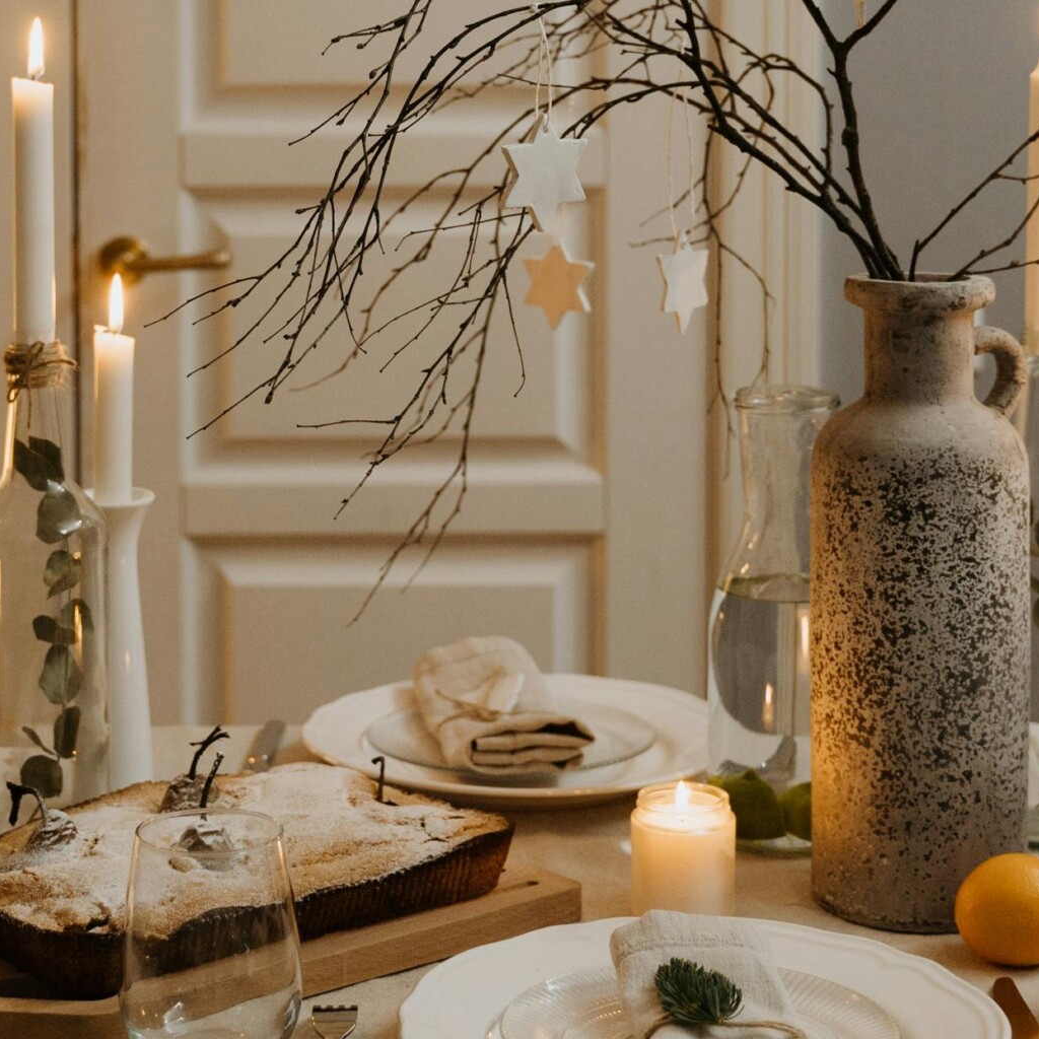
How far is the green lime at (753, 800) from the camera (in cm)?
106.7
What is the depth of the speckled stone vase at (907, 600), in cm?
91.7
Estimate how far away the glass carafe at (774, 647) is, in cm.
107.2
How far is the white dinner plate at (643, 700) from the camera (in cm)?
124.2
